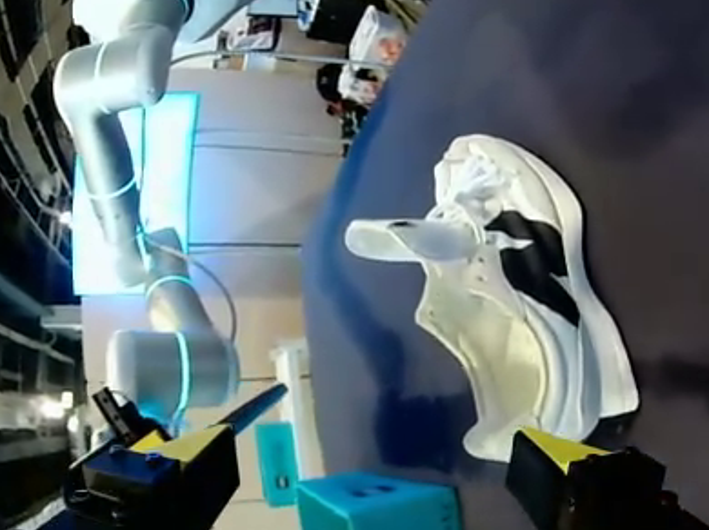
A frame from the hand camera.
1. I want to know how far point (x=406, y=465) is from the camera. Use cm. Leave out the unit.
52.3
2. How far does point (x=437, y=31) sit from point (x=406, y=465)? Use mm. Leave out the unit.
638
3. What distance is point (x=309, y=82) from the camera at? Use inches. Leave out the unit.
117.4
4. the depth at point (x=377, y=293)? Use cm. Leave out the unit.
64.1
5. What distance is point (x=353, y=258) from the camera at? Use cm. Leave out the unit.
74.7
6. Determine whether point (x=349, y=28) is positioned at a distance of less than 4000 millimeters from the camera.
Yes
